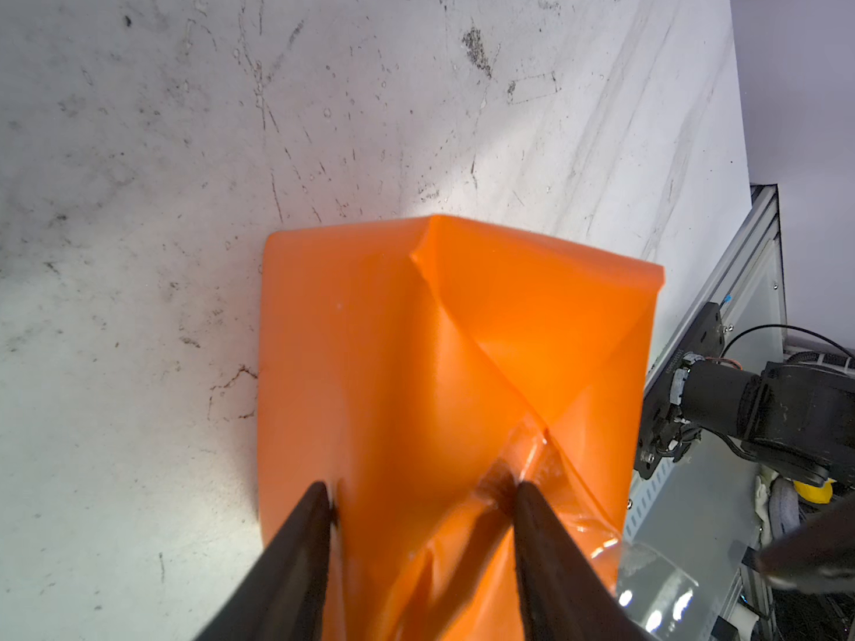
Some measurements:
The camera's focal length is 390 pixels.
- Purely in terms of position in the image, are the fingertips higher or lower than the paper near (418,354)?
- lower
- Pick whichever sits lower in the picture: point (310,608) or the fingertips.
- point (310,608)
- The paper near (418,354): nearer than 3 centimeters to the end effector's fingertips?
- no
